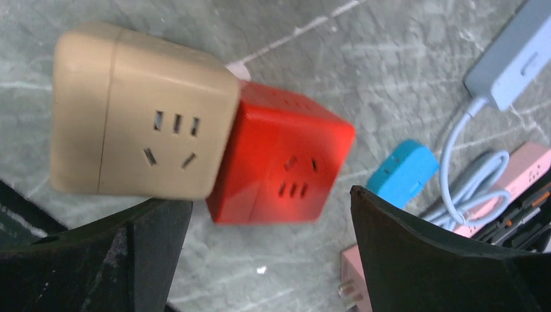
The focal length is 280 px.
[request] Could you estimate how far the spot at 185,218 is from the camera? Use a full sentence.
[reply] In this image, the depth of the spot at 185,218 is roughly 13.9 centimeters.
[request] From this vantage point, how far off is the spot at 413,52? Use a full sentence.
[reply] The distance between the lens and the spot at 413,52 is 20.7 centimeters.
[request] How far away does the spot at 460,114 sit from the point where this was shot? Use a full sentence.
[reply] Measured from the camera, the spot at 460,114 is 26.9 centimeters away.
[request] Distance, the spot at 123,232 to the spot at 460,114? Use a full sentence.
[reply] The spot at 460,114 lies at a distance from the spot at 123,232 of about 29.3 centimeters.
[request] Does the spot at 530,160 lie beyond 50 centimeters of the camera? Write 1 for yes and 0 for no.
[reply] 0
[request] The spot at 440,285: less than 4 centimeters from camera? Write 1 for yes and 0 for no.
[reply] 0
